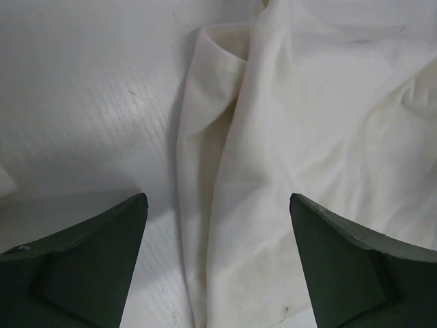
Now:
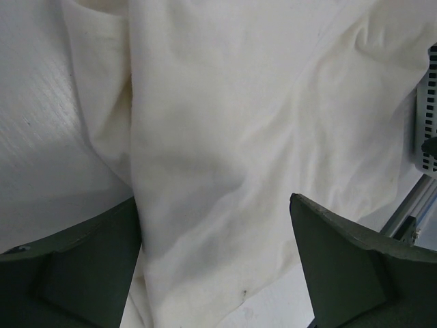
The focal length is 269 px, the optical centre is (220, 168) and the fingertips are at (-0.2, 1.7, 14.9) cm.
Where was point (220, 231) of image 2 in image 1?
[274, 246]
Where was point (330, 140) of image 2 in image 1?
[373, 180]
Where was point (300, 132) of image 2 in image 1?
[348, 170]
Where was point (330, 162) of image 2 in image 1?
[372, 200]
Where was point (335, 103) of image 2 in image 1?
[380, 148]
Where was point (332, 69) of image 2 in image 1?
[379, 119]
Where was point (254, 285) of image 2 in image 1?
[296, 304]
